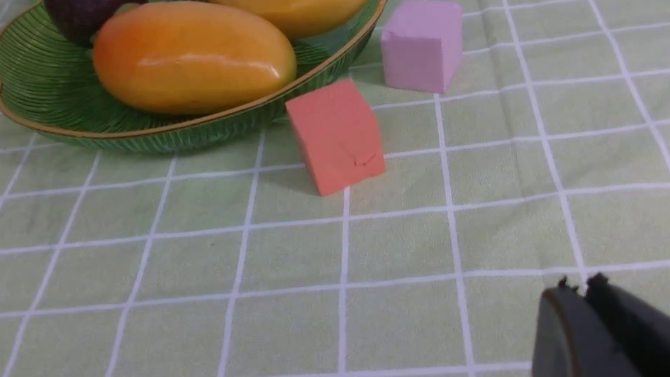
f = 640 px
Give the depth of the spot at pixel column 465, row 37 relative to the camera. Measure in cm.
38.1 cm
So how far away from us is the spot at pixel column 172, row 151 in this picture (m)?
0.357 m
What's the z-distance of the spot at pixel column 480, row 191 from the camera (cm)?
29.4 cm
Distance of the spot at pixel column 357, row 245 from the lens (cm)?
28.6 cm
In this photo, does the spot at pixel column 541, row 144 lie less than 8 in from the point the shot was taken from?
No
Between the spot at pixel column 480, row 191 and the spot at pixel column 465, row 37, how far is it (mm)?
126 mm
